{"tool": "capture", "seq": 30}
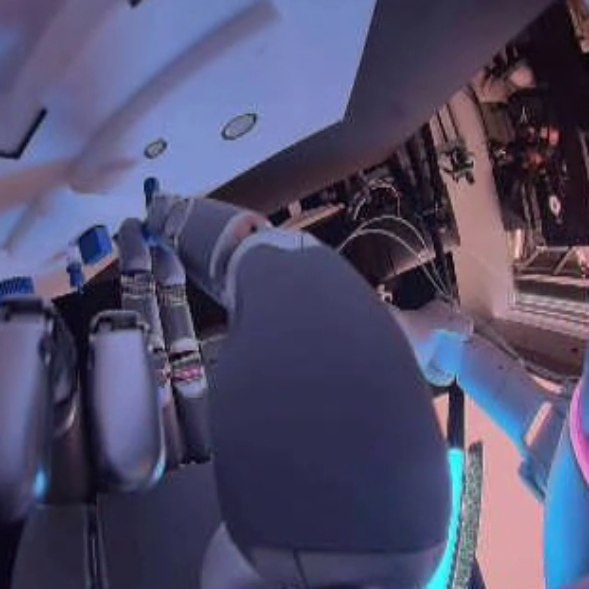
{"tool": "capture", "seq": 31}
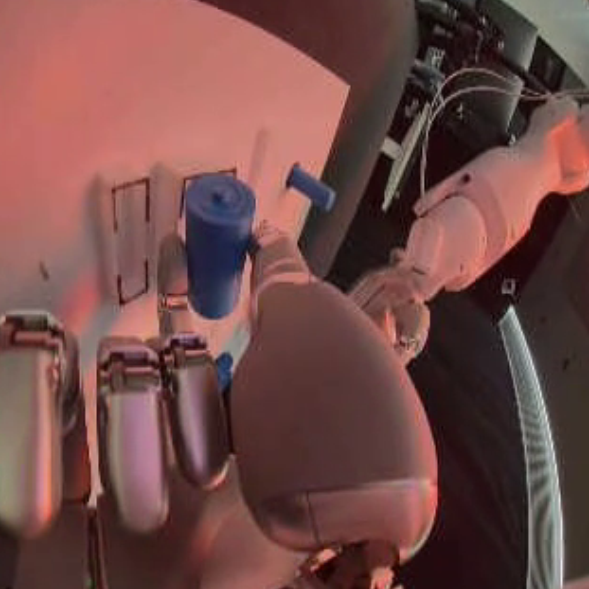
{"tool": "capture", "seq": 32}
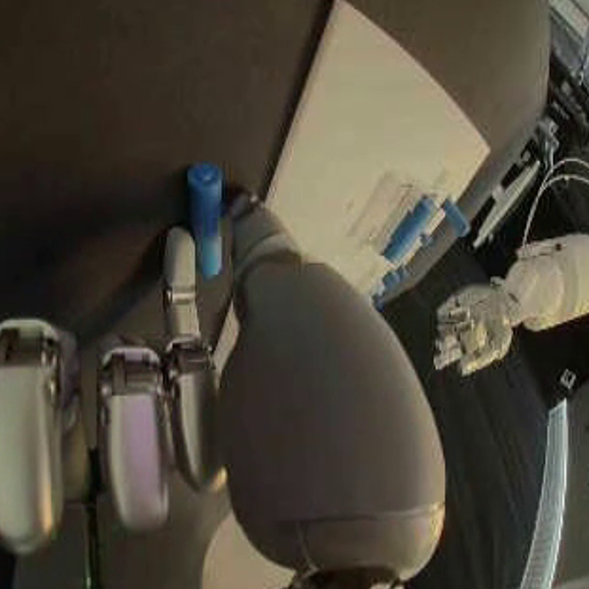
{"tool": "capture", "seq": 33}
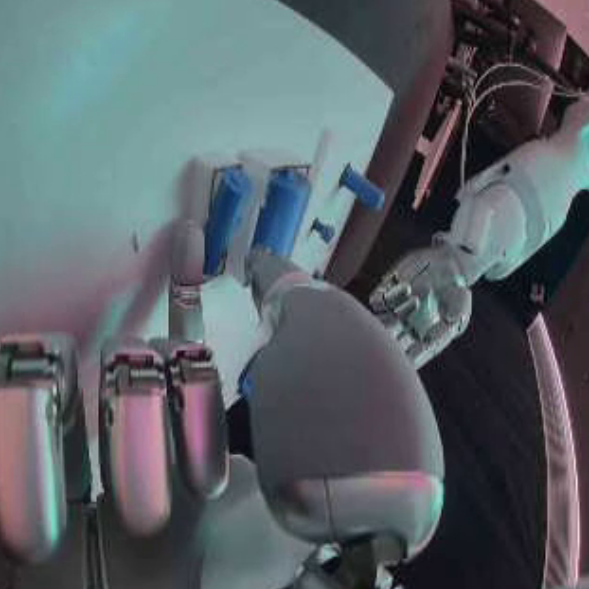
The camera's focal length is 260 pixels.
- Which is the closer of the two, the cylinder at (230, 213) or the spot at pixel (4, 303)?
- Closer: the spot at pixel (4, 303)
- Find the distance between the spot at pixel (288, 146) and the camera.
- I'd say 6.4 inches.
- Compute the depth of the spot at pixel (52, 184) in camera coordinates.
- Maybe 2.2 inches.
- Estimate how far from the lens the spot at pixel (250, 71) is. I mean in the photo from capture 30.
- 3.9 inches.
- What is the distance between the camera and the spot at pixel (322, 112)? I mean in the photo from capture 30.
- About 7.7 inches from the camera.
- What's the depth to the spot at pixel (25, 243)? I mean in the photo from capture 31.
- 2.4 inches, roughly.
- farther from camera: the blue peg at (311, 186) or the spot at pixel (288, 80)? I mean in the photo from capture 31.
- My answer is the blue peg at (311, 186).
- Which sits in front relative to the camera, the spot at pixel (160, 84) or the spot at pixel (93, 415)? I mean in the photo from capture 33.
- Pretty sure it's the spot at pixel (160, 84).
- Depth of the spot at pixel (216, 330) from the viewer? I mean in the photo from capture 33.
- Roughly 8.1 inches from the viewpoint.
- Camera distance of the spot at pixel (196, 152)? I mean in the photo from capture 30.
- Somewhere near 5.5 inches.
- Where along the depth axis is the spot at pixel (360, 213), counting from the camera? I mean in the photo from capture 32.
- Roughly 8.3 inches.
